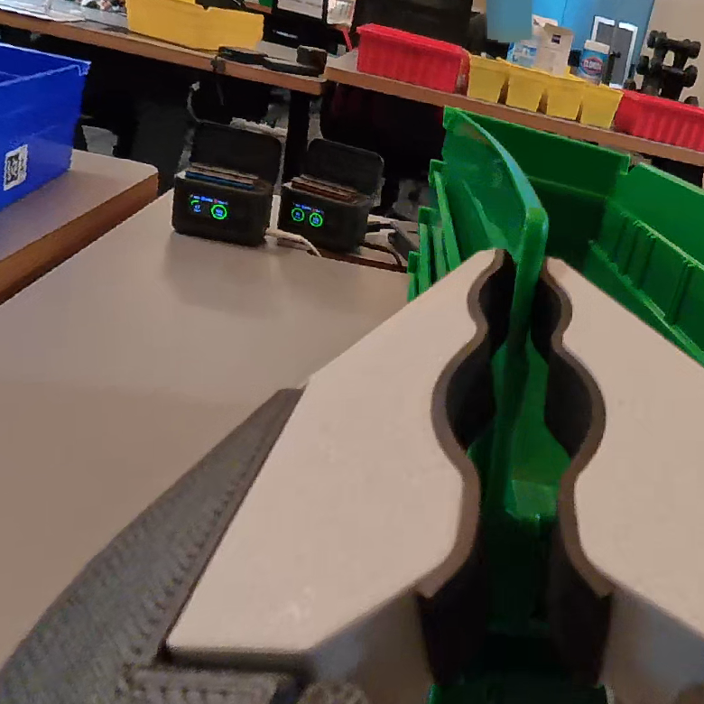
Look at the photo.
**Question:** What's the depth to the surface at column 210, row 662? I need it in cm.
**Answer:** 7.0

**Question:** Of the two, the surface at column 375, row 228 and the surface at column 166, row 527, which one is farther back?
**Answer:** surface at column 375, row 228

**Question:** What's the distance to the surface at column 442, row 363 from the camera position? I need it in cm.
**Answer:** 9.9

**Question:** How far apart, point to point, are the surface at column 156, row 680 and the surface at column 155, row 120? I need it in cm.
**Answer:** 206.1

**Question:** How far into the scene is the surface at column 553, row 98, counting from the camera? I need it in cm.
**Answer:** 181.8

